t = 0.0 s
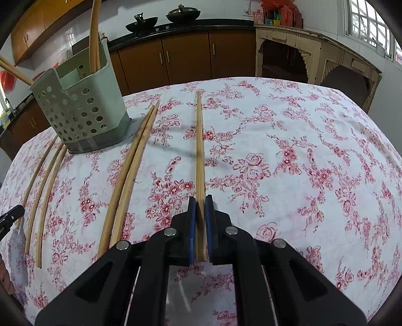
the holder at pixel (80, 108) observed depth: 0.143 metres
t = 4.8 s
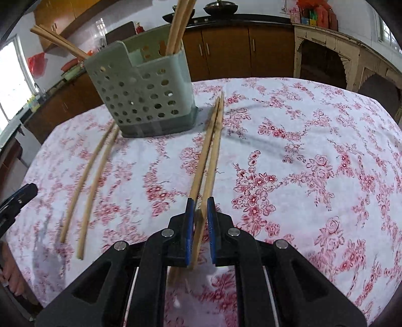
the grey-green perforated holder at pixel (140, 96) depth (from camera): 0.169 metres
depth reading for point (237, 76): 1.204 metres
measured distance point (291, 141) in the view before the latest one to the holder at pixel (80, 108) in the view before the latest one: 0.271 metres
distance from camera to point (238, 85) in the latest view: 0.278 metres
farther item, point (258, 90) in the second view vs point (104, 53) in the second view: Point (258, 90) in the second view
